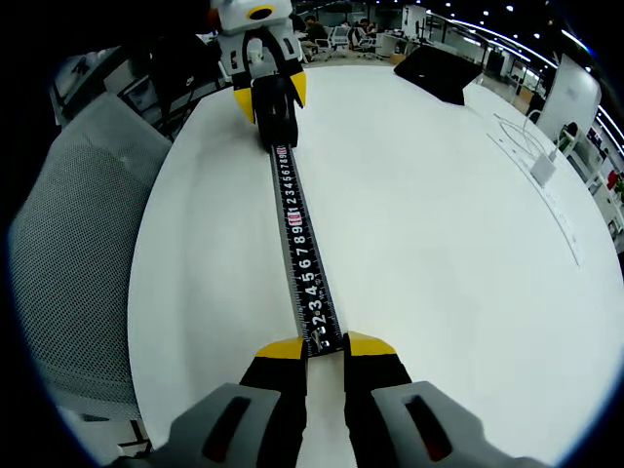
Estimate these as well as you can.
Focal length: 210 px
What's the grasp width for the black tape measure @ (313,304)?
[A] 0.012 m [B] 0.025 m [C] 0.051 m

B

